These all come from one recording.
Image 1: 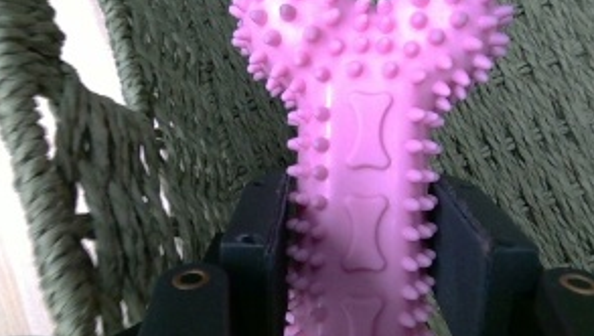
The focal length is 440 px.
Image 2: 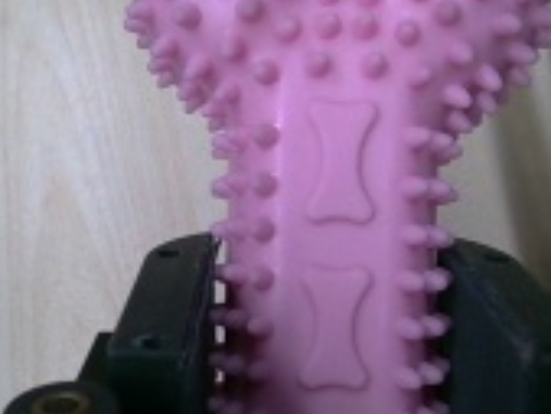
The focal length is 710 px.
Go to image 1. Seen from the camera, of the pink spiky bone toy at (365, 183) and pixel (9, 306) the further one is pixel (9, 306).
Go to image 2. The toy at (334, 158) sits 78 mm from the camera.
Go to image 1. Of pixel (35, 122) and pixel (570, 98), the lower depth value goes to pixel (35, 122).
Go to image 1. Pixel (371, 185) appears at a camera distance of 80 mm.
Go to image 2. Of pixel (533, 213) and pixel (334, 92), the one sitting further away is pixel (533, 213).
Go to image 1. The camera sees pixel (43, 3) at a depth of 96 mm.
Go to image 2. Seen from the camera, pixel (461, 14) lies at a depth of 80 mm.
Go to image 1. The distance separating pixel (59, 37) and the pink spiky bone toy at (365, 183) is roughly 73 mm.
